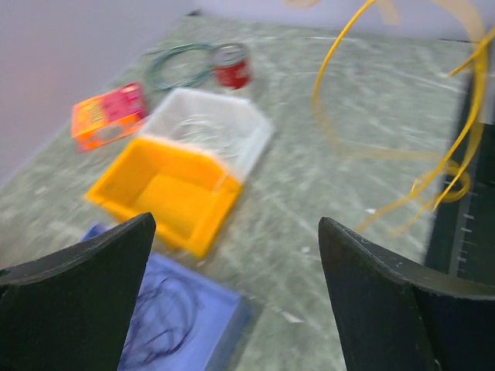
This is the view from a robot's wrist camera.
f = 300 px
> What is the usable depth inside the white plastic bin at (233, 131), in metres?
0.075
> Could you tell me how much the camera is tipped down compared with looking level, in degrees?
54
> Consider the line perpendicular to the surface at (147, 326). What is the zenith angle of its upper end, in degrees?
1
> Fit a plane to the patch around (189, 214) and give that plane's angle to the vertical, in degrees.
89
